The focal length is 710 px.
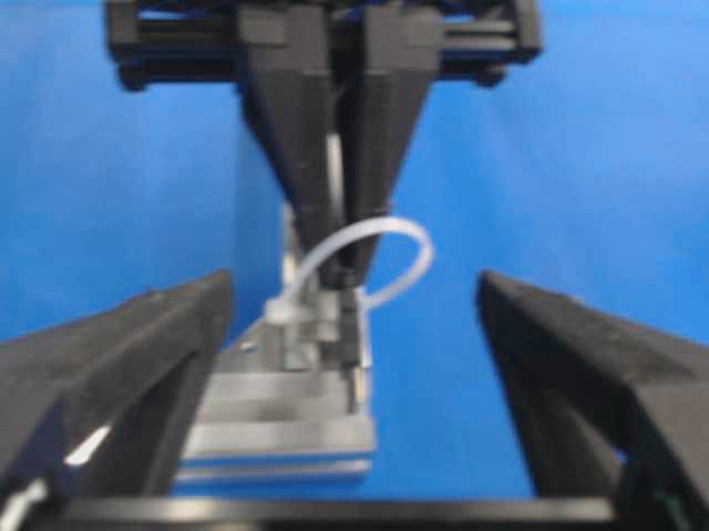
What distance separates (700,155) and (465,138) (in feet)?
0.403

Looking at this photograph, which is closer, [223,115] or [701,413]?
[701,413]

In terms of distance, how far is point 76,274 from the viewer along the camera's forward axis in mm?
289

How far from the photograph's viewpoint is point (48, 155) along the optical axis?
32.5cm

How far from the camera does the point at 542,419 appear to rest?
0.124 metres

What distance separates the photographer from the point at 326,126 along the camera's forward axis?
0.212 metres

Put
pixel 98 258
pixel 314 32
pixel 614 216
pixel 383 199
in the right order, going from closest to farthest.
pixel 314 32 → pixel 383 199 → pixel 98 258 → pixel 614 216

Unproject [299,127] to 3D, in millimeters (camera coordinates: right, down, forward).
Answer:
(-13, -40, 211)

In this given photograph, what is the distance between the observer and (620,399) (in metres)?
0.086

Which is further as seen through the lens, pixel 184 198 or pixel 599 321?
pixel 184 198

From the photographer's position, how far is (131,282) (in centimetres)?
28.9

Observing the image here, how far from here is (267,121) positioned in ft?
0.688

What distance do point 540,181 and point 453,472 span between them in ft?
0.509

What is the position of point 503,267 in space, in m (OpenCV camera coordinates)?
(0.071, 0.003, 0.309)

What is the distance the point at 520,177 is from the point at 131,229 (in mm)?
183

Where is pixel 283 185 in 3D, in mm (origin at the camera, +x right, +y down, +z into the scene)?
(-19, -25, 232)

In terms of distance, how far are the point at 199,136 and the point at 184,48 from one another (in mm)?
125

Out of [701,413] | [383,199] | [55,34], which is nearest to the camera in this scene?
[701,413]

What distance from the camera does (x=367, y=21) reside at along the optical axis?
0.211 metres

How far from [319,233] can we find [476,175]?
0.137 meters

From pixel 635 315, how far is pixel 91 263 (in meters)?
0.230

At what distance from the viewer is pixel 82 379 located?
0.085 meters

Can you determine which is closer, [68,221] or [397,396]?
[397,396]
